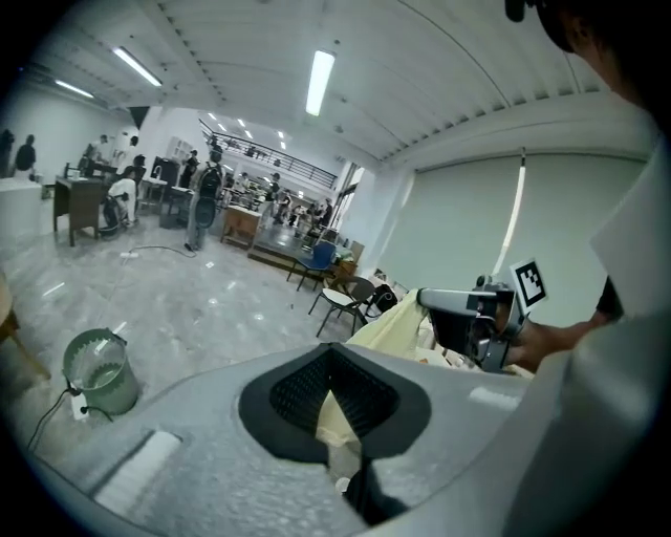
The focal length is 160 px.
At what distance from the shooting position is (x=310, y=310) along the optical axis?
1887mm

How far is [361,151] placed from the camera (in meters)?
2.917

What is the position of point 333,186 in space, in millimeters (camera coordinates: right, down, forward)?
(68, -2472, 4607)

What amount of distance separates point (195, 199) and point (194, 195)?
6.2 cm

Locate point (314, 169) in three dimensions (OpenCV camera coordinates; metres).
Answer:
(-0.533, -2.915, 4.344)

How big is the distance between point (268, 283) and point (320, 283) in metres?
1.020

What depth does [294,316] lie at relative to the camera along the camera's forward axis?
175.2 centimetres

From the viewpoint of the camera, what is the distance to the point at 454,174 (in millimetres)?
1578

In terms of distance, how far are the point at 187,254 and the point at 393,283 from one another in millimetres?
3065

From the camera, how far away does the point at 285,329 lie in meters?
1.486

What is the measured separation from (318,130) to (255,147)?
231.9cm

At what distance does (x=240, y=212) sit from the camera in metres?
2.749

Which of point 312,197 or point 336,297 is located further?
point 312,197

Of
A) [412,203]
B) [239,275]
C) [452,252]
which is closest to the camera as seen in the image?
[452,252]

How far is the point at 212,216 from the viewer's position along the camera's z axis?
6.545 feet

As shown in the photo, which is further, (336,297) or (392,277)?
(392,277)

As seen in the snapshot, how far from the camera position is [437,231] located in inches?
66.48

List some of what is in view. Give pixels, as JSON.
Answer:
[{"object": "basket", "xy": [98, 372]}, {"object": "cloth", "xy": [339, 419]}]
